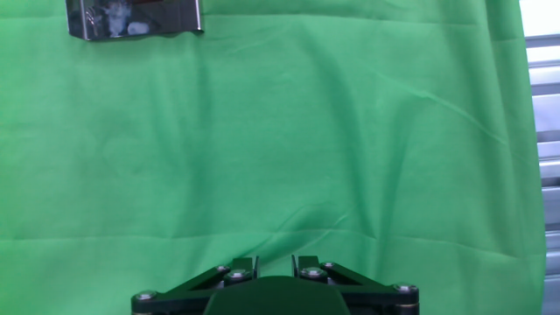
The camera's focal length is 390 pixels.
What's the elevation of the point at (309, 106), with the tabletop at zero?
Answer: 0.0 centimetres
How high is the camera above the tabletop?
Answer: 32.9 centimetres
